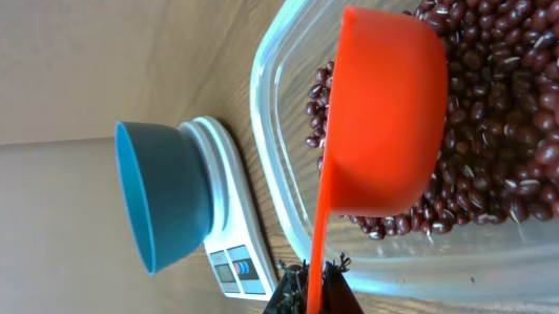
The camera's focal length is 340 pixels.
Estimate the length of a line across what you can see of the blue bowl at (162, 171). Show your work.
Real size ≈ 13.9 cm
Opposite edges: (152, 124), (180, 258)
Size in the image = √((180 − 152)² + (258 − 124)²) = 137 px
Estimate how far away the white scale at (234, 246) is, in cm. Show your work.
Real size ≈ 21.2 cm
Opposite edges: (197, 117), (251, 299)
Size in the image = √((251 − 197)² + (299 − 117)²) = 190 px
Distance = focal length × real size ÷ size in the image = 340 × 21.2 ÷ 190 = 37.9 cm
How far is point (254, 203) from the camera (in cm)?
36.4
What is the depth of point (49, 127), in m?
0.813
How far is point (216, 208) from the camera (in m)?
0.354
